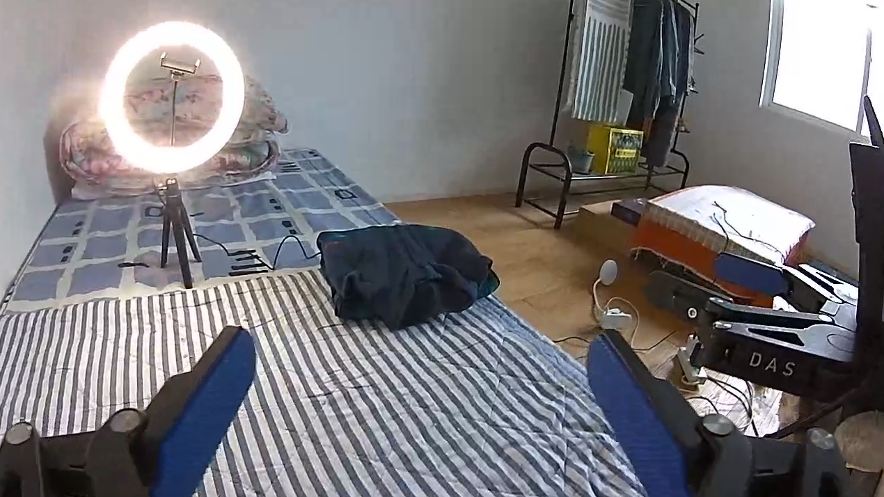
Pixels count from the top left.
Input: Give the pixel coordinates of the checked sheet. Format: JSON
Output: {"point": [248, 219]}
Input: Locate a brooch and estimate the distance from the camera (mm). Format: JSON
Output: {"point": null, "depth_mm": null}
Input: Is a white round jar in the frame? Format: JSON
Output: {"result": false}
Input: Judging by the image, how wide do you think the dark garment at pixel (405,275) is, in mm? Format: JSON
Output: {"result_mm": 316}
